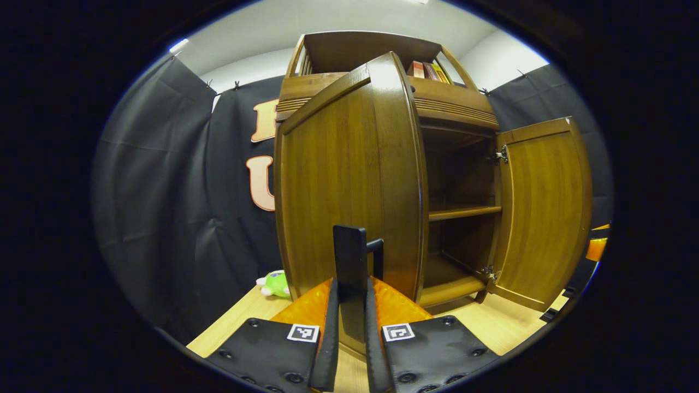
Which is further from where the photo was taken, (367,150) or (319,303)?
(367,150)

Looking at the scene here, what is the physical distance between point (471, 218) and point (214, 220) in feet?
3.83

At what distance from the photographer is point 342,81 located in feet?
0.61

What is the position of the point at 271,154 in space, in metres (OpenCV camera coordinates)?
(-0.384, -0.254, 0.782)

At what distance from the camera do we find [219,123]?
749 millimetres

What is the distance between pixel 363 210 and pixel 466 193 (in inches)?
20.58

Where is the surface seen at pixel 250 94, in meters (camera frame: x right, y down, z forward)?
(-0.632, -0.764, 0.798)

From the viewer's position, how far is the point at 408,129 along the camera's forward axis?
0.420 ft

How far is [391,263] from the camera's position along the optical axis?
143 mm

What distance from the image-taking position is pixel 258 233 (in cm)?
83.8

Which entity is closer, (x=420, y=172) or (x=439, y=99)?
(x=420, y=172)

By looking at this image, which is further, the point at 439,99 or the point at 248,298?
the point at 248,298

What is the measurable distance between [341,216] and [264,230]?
78.1 cm

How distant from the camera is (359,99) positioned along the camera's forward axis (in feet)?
0.58

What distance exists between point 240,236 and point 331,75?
959 mm

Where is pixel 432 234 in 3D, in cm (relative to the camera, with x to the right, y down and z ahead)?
(37.8, 18.0, 70.4)

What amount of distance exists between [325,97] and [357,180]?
158 millimetres

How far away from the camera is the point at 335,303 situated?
0.316ft

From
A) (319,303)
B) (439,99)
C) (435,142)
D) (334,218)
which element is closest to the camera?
(319,303)

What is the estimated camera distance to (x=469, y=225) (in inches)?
19.74

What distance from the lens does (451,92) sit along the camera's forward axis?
0.31 m

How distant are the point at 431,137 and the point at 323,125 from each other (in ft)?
1.13

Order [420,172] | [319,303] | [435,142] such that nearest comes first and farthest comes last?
[319,303], [420,172], [435,142]
